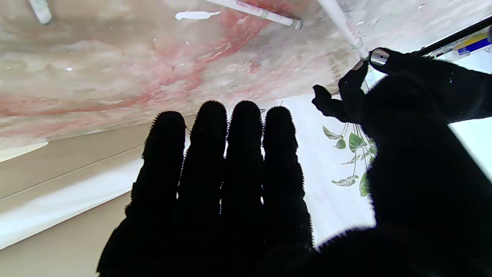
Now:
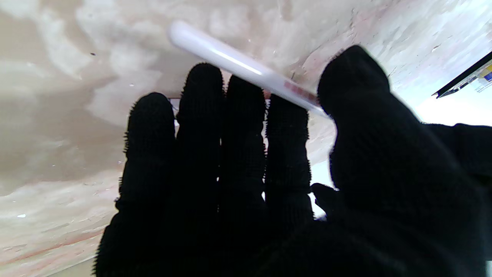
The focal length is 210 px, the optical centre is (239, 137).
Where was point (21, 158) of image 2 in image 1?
[94, 13]
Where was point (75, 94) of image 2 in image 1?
out of view
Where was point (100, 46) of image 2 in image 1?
out of view
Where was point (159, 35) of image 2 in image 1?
out of view
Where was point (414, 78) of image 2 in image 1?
[397, 31]
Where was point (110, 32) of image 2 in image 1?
out of view
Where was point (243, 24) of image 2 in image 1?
out of view
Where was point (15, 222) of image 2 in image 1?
[61, 74]
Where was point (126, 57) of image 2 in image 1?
out of view
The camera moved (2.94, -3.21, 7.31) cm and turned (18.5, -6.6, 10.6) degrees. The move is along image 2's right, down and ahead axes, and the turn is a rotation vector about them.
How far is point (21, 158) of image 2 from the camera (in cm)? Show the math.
Same point in image 1: (94, 13)
Lens distortion: small
With the camera's turn undone = (94, 13) rotated by (-18.5, 6.6, -10.6) degrees = (128, 118)
Parallax in x = 128 - 21 = 107 px
Pixels from centre = 128 - 239 = -111 px
Depth = (focal length · move right - pixels from centre · move ahead) / parallax = (210 · 2.94 - (-111) · 7.31) / 107 = (617.4 - (-811.41)) / 107 = 1428.81 / 107 = 13.4 cm
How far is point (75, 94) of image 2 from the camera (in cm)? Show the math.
Same point in image 1: out of view, so can't triangulate
Depth ≈ 11.1 cm
